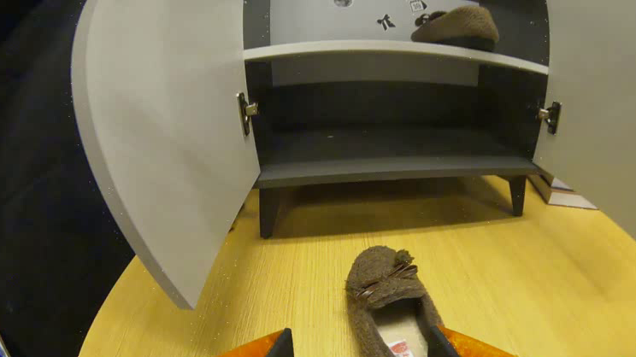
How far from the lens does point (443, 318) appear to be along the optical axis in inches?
9.95

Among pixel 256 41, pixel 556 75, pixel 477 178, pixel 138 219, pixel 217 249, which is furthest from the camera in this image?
pixel 477 178

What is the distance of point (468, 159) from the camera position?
0.39 m

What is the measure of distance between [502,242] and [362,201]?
0.27 metres

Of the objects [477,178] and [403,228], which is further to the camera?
[477,178]

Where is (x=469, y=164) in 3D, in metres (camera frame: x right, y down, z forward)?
(0.227, -0.031, 0.368)

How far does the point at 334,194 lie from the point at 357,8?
48.4 cm

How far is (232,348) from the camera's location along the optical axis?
251 millimetres

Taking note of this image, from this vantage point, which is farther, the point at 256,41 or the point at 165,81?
the point at 256,41

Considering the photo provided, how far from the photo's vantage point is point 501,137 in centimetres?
45.4

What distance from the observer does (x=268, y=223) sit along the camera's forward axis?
435 millimetres

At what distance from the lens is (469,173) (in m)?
0.36

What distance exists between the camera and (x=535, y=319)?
210 millimetres

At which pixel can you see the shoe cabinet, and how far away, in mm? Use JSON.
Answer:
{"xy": [396, 160], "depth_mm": 402}

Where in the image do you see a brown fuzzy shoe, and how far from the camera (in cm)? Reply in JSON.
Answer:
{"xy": [392, 329], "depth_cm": 24.0}

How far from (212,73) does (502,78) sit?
51.4cm

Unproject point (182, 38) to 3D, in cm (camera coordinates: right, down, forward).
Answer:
(-11.1, -13.0, 17.0)

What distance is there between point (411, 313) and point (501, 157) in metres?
0.32

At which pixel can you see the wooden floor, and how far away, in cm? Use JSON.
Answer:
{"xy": [542, 279], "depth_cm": 26.3}

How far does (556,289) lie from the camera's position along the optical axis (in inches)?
9.47
